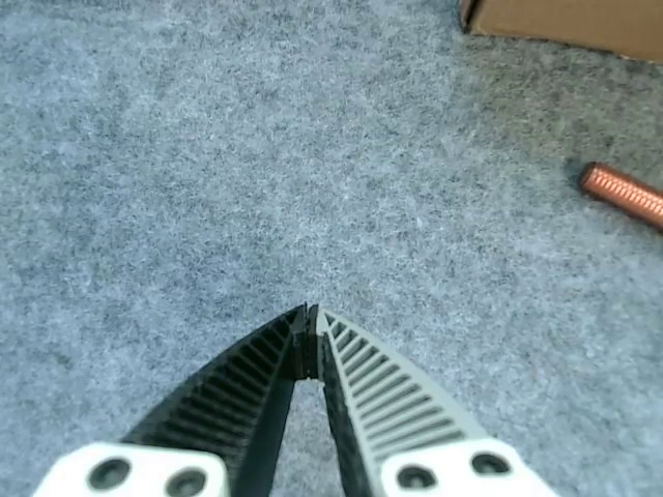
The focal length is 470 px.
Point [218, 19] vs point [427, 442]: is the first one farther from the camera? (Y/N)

Y

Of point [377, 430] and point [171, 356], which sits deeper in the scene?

Looks like point [171, 356].

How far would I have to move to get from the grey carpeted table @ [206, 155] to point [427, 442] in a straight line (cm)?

10.7 cm or so.

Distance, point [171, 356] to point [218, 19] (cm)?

I'd say 10.8 cm.

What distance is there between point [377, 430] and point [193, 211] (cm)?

roughly 9.2 cm

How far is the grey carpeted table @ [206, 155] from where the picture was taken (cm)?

Looks like 14.7 cm.

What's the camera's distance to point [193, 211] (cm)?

Maybe 14.6 cm.

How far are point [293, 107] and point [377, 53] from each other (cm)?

It's about 3.2 cm.

